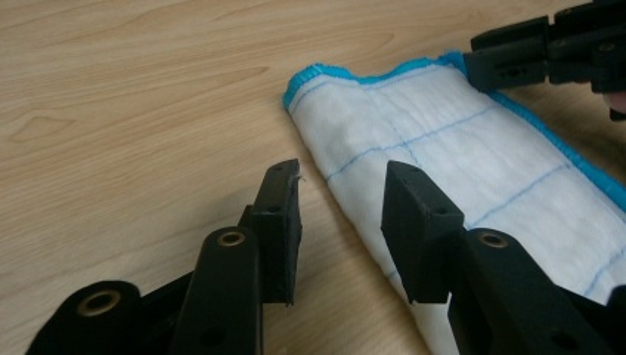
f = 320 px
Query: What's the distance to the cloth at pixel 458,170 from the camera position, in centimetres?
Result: 15.2 cm
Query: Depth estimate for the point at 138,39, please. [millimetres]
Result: 163 mm
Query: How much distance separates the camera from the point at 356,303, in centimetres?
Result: 11.5 cm
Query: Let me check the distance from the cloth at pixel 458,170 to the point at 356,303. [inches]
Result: 3.2 in
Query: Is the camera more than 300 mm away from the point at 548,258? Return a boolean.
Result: false
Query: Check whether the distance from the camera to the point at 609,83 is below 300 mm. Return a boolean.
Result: true
